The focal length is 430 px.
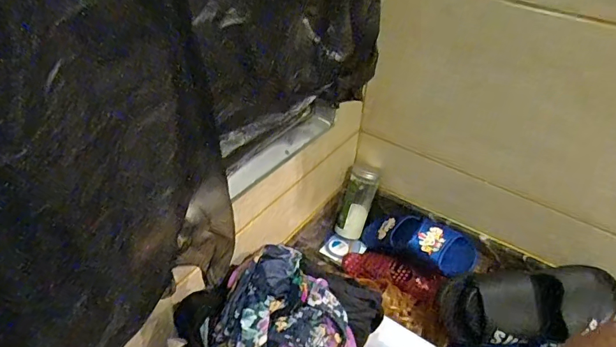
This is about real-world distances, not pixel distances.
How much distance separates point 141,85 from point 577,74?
0.601 m

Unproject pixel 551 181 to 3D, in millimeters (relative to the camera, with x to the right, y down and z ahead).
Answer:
(411, 13, 726)

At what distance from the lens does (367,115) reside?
33.49 inches

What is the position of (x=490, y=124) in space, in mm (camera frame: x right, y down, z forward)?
(316, -85, 748)

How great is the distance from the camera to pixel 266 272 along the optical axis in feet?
1.794

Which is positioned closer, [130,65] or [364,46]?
[130,65]

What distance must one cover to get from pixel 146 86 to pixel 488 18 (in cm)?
52.3

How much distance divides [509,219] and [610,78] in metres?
0.293

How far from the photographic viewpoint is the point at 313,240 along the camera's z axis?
35.88 inches

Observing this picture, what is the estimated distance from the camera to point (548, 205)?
0.750m

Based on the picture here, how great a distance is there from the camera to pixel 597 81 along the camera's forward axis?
619 mm

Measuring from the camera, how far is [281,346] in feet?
1.609

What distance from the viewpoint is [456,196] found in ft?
2.722

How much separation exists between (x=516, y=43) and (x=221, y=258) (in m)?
0.534

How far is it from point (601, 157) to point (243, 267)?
1.879ft

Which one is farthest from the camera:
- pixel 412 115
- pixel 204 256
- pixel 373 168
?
pixel 373 168

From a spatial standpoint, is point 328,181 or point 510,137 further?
point 328,181

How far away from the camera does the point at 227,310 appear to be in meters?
0.524

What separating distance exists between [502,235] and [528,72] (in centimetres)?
31.2

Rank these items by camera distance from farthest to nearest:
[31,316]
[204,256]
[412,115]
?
[412,115], [204,256], [31,316]

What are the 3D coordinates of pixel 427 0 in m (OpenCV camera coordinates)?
(0.190, -0.274, 0.684)

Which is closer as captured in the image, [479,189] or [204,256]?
[204,256]

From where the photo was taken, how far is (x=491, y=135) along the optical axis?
0.755m
